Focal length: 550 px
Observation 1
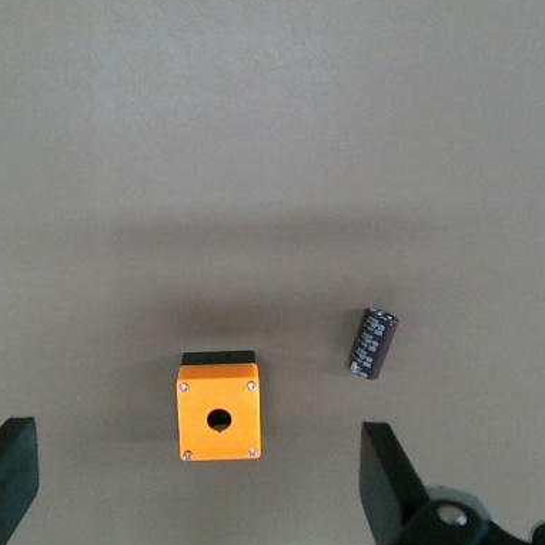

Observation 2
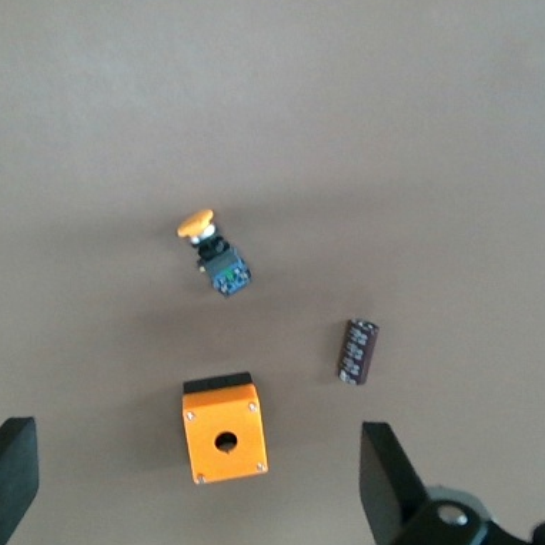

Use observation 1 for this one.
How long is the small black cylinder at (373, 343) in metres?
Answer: about 0.066 m
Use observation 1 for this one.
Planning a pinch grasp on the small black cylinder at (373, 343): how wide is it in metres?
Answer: about 0.033 m
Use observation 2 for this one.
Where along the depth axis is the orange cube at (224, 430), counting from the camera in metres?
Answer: about 0.520 m
